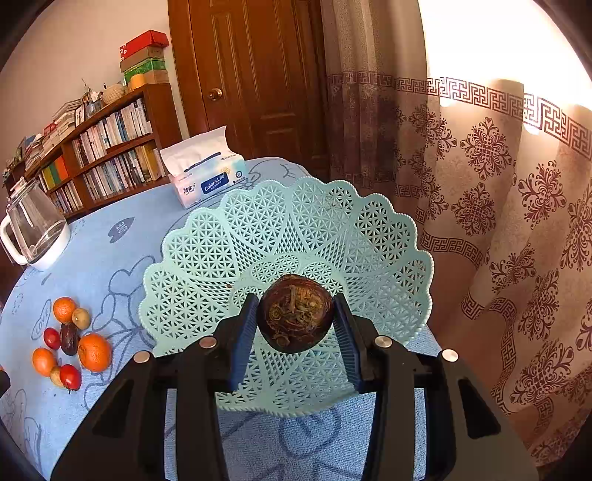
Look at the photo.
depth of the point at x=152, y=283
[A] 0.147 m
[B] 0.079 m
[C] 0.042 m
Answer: A
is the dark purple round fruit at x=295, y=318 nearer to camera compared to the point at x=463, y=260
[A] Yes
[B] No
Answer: A
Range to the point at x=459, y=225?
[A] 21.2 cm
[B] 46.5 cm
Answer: B
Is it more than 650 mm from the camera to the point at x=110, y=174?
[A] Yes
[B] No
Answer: A
